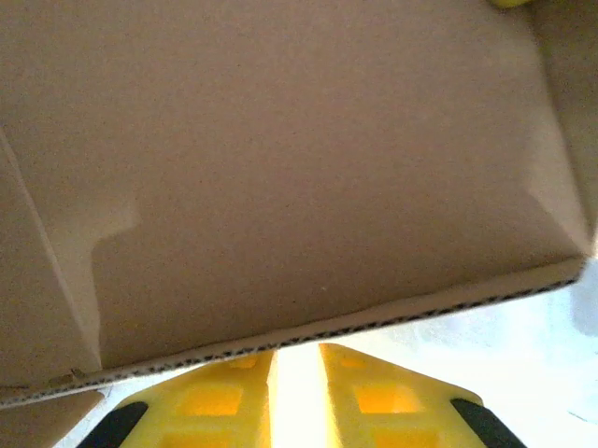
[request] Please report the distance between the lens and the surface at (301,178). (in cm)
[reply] 10
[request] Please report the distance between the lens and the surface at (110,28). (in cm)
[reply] 11
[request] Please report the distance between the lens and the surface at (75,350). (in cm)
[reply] 13
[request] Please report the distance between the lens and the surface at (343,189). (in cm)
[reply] 10
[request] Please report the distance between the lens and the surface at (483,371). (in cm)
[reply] 10
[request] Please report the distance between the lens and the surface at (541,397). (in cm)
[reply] 10
